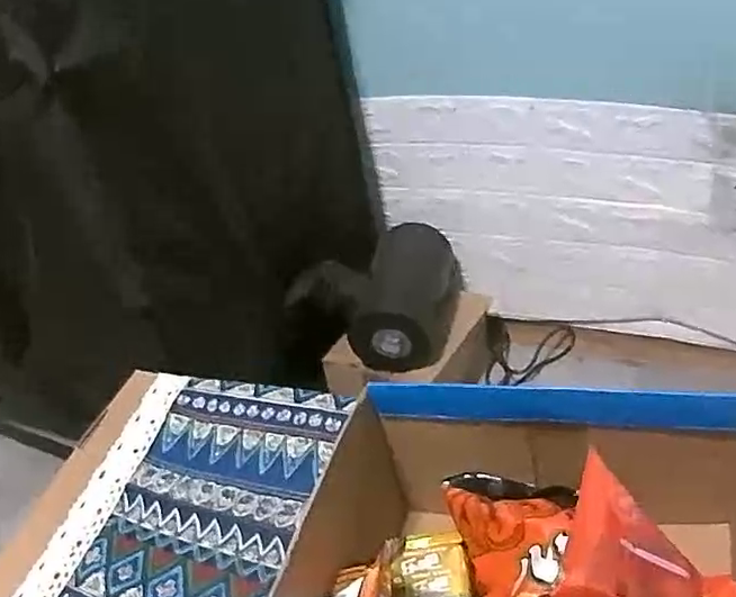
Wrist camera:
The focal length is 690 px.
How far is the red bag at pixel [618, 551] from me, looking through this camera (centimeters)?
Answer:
26.7 cm.
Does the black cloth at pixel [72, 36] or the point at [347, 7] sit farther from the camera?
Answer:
The point at [347, 7].
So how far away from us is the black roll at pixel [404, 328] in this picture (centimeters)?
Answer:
92.4 cm.
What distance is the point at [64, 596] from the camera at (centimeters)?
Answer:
43.9 cm.
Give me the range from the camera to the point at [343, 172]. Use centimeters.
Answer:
99.1 cm.
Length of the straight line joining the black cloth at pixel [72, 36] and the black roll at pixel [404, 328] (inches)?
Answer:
22.2 in.
